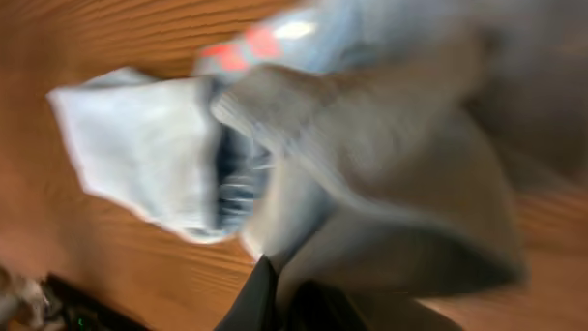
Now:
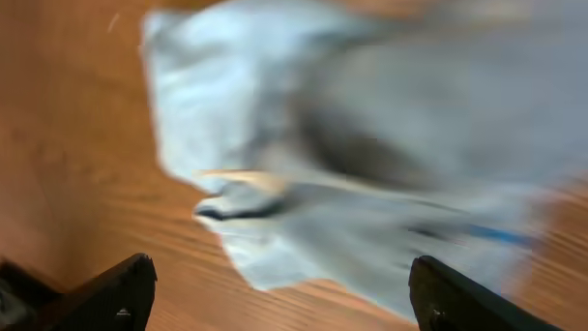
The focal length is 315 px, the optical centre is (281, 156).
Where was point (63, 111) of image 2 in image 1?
[55, 151]
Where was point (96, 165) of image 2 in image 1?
[80, 186]
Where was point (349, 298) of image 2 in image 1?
[242, 265]
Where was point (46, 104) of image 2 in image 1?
[45, 147]
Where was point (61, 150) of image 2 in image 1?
[60, 178]
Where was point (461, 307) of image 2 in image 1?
on the gripper
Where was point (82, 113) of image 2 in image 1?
[64, 150]
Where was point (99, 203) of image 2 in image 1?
[88, 214]
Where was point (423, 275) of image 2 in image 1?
on the gripper
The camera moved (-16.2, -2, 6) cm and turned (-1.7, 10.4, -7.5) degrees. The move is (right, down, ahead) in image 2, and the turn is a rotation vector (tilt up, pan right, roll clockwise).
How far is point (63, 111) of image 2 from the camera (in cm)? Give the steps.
In image 1: (55, 151)
Lens distortion: small
With the camera's turn undone = (55, 151) rotated by (1.7, -10.4, 7.5) degrees = (-43, 101)
Parallax in x = -43 - 63 = -106 px
Pixels from centre = -43 - 281 = -324 px
Depth = (focal length * move right - pixels from centre * move ahead) / parallax = (315 * (-16.2) - (-324) * 6) / (-106) = (-5103 - (-1944)) / (-106) = -3159 / (-106) = 29.8 cm
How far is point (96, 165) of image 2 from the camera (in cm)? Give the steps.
In image 1: (80, 186)
Lens distortion: small
With the camera's turn undone = (80, 186) rotated by (1.7, -10.4, 7.5) degrees = (-14, 146)
Parallax in x = -14 - 96 = -110 px
Pixels from centre = -14 - 281 = -295 px
Depth = (focal length * move right - pixels from centre * move ahead) / parallax = (315 * (-16.2) - (-295) * 6) / (-110) = (-5103 - (-1770)) / (-110) = -3333 / (-110) = 30.3 cm
